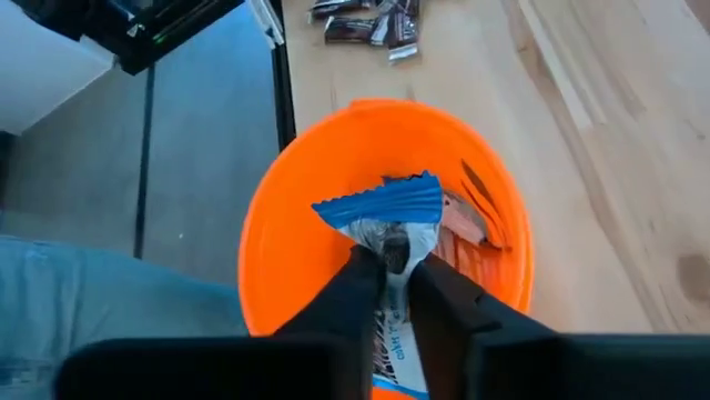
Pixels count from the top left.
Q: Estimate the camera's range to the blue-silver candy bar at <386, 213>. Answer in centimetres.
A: Close to 10.0 centimetres.
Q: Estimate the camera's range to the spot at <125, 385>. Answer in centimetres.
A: Close to 3.6 centimetres.
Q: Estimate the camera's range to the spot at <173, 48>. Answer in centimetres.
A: Close to 52.2 centimetres.
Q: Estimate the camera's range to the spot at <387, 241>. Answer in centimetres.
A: Close to 9.8 centimetres.
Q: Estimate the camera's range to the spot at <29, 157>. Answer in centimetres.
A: Close to 250.5 centimetres.
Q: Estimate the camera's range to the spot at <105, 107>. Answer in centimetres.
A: Close to 219.7 centimetres.
